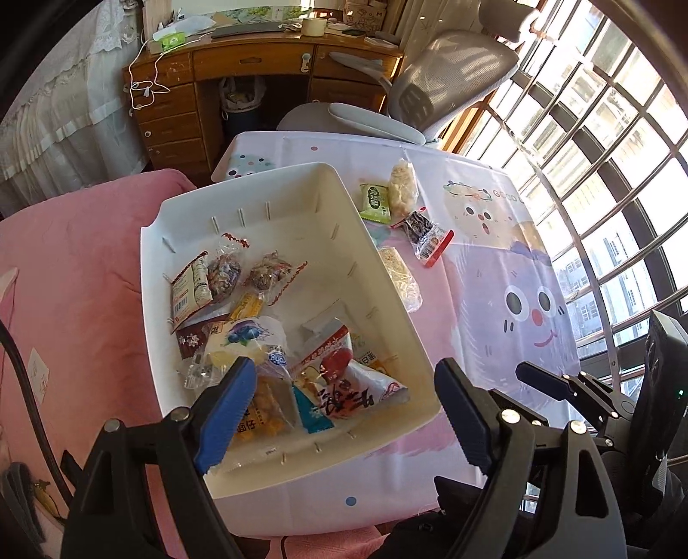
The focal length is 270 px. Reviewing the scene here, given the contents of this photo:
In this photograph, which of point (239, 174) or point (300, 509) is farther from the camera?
point (239, 174)

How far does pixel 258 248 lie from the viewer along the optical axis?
13.48 inches

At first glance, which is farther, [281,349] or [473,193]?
[473,193]

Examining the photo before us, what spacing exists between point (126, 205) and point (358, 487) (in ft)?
2.380

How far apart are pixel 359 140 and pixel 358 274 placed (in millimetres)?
330

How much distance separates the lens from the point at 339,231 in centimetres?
34.3

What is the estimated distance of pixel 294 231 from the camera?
1.188ft

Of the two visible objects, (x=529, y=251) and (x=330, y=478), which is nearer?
(x=330, y=478)

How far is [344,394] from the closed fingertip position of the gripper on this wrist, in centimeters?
11.0

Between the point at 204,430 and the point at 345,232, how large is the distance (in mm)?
287

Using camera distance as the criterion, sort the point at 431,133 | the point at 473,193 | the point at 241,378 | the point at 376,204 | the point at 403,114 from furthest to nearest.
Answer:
the point at 403,114, the point at 431,133, the point at 473,193, the point at 376,204, the point at 241,378

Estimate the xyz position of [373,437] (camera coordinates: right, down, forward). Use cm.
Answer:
(2.9, 13.6, 21.9)

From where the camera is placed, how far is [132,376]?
0.362 meters

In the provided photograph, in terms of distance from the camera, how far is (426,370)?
0.234 m

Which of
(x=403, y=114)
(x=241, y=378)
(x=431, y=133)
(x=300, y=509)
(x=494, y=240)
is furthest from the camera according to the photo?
(x=403, y=114)

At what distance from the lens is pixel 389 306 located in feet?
0.889

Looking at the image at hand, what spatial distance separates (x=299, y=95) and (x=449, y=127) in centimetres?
81.2

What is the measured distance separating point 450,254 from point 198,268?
36.5 centimetres

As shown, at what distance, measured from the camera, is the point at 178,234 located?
0.987 feet

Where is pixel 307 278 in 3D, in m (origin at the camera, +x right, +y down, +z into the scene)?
(-0.045, -0.017, 0.337)

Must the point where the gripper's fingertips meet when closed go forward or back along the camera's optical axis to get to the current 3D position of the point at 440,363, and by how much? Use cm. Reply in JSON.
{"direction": "back", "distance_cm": 2.6}

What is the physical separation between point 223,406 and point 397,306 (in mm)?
204

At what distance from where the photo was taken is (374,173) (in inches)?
17.40

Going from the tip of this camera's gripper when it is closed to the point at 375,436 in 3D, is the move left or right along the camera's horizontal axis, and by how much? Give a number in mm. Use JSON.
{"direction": "right", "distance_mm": 31}

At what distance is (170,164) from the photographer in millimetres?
1083

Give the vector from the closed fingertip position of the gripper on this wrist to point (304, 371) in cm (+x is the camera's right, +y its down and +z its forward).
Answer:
(-3.4, 3.6, 9.8)

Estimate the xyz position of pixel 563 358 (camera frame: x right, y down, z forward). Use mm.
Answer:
(431, 131, 368)
